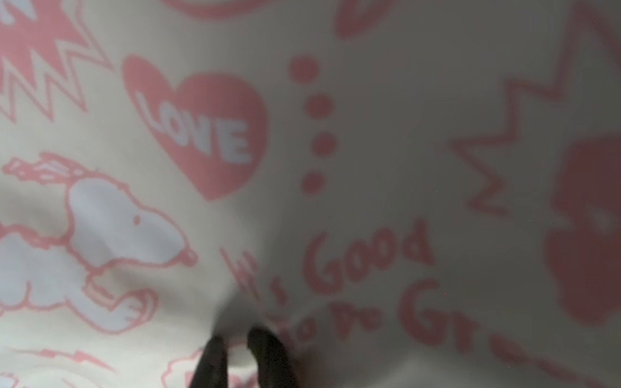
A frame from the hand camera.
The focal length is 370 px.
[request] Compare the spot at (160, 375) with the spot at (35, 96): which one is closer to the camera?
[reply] spot at (35, 96)
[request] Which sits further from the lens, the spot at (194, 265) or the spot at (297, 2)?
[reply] spot at (194, 265)
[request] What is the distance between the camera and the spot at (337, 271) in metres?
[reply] 0.082
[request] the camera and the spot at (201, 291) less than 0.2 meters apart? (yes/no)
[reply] yes
